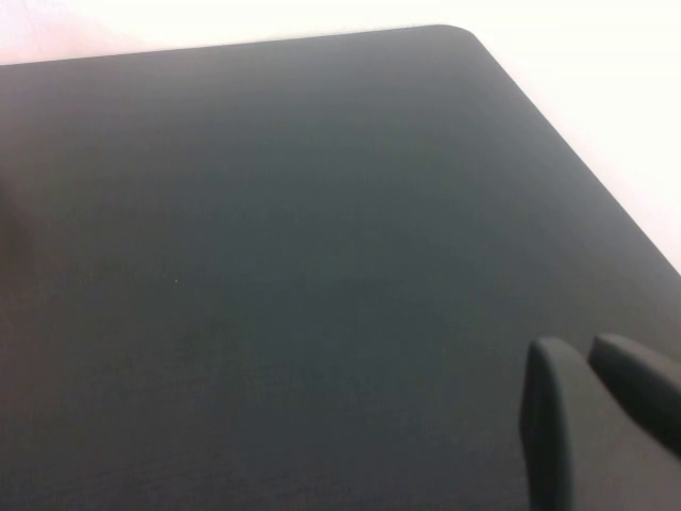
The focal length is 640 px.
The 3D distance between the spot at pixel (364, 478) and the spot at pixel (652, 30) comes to 0.383 m.
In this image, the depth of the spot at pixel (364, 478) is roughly 0.260 m.
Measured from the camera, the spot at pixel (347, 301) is 0.332 m away.
